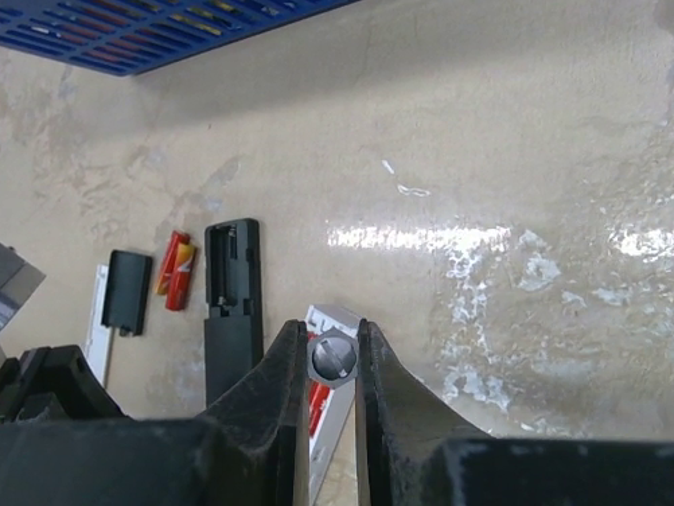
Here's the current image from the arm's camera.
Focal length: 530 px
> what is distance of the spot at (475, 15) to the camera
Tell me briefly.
From the lens, the spot at (475, 15) is about 23.8 cm away.
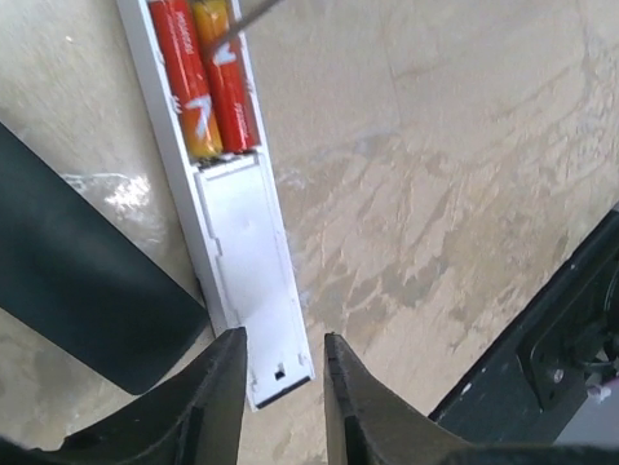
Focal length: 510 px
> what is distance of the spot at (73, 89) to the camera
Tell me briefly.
From the lens, the spot at (73, 89) is about 14.9 cm away.
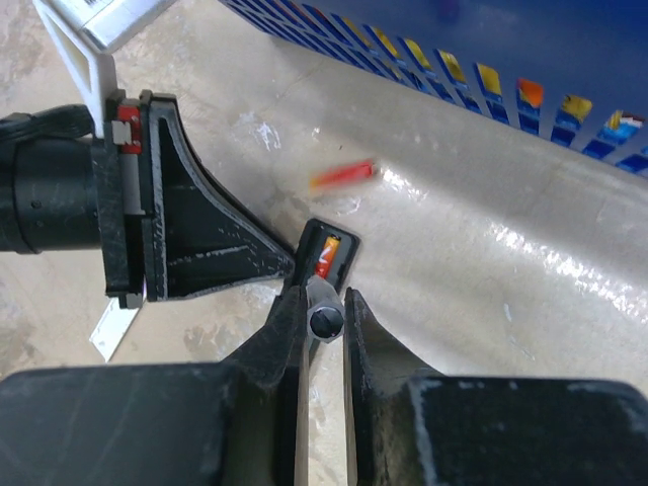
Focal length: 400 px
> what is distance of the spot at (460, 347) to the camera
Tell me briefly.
From the lens, the spot at (460, 347) is about 22.0 cm away.
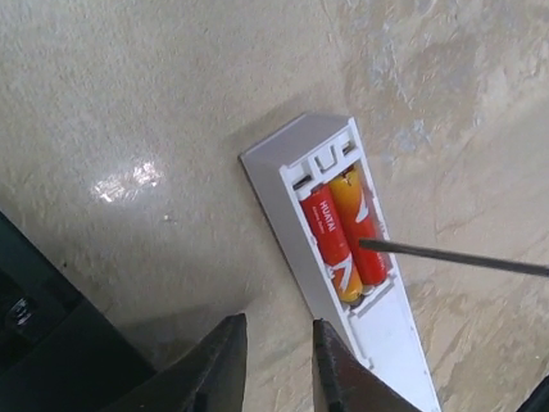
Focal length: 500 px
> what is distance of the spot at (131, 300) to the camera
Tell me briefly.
From the lens, the spot at (131, 300) is about 14.1 cm away.
